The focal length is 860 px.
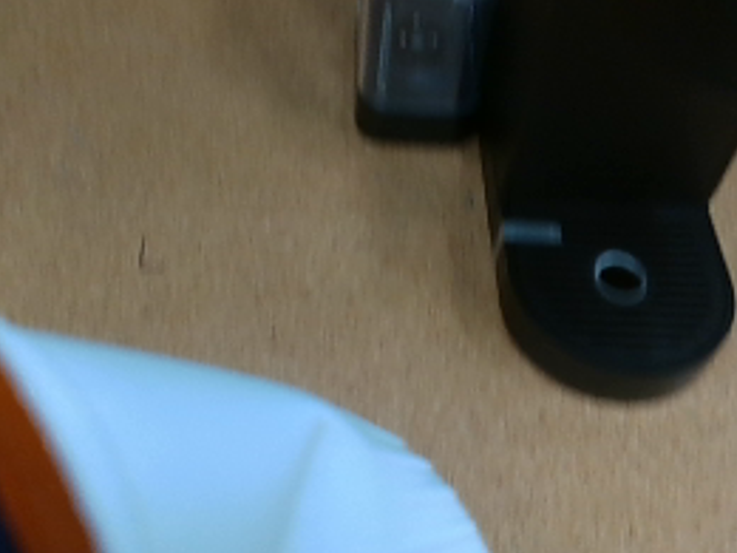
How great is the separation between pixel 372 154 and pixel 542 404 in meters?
0.189

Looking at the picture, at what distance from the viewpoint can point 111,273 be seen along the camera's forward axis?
1.548 ft

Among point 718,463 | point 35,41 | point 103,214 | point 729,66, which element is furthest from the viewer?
point 35,41

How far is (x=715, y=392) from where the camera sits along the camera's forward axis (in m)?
0.457

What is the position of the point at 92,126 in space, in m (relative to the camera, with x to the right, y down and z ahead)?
(-0.170, -0.093, 0.534)

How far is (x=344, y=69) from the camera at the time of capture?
1.909ft

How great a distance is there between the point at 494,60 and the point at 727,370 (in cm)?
21.1

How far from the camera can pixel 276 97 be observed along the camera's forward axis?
56.0 cm

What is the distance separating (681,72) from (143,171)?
326 millimetres

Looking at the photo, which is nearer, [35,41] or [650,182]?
[650,182]

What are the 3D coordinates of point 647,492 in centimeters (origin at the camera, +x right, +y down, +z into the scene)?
(13.4, 10.3, 42.2)

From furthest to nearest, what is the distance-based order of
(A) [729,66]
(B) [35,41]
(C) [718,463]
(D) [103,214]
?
(B) [35,41] > (D) [103,214] > (C) [718,463] > (A) [729,66]

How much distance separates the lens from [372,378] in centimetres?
44.6

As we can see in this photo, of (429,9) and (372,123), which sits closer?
(429,9)

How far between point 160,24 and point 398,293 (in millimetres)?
268

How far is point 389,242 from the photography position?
499 mm

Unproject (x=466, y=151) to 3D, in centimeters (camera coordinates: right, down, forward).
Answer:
(6.2, -7.9, 54.6)

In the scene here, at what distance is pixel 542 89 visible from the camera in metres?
0.423

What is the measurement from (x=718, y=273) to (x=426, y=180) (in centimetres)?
17.3

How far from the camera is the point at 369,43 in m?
0.498

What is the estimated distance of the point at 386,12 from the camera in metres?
0.476

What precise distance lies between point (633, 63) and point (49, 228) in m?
0.321

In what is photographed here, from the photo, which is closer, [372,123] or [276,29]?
[372,123]
